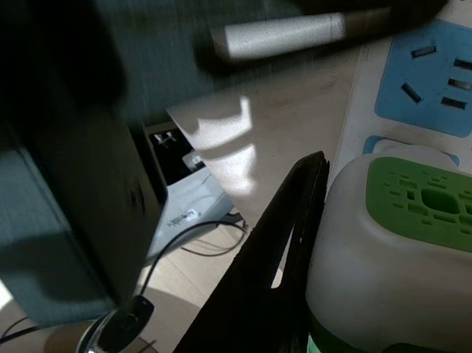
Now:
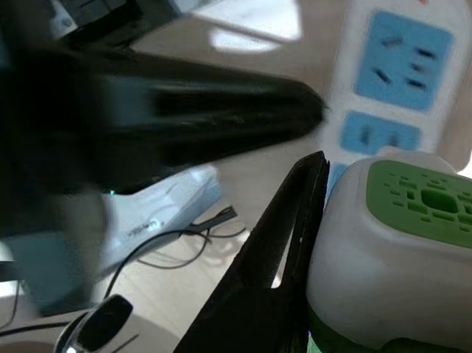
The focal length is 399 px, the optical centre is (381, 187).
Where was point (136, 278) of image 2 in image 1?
[181, 264]
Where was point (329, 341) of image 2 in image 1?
on the gripper
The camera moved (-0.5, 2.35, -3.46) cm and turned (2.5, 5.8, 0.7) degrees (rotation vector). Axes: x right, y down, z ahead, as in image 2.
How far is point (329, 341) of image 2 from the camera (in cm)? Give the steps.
In image 1: it moves with the camera, so can't triangulate
Estimated depth ≈ 7.7 cm
